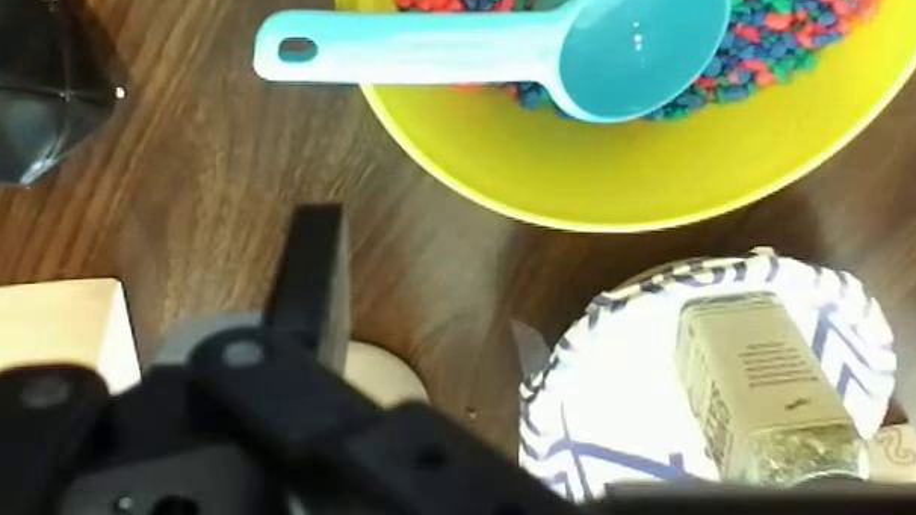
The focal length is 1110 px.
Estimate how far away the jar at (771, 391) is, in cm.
40.1
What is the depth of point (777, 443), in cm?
38.0
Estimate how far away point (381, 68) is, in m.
0.294
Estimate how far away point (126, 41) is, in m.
0.367
